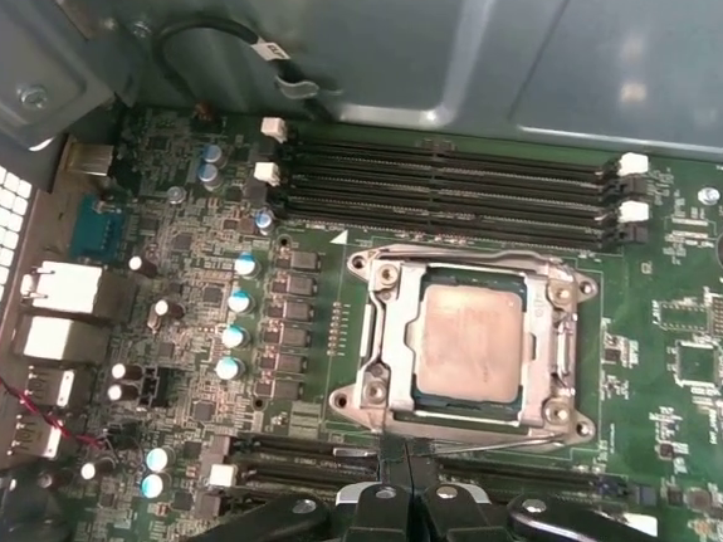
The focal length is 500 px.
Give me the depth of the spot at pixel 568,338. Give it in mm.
About 192 millimeters.

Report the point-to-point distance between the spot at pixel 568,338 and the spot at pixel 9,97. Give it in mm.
About 205 millimeters.

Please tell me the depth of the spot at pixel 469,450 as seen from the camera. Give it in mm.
About 188 millimeters.

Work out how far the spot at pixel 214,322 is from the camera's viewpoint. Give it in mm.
About 203 millimeters.

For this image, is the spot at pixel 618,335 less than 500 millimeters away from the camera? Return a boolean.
True

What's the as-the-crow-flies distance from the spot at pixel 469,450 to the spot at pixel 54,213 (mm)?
About 181 millimeters.

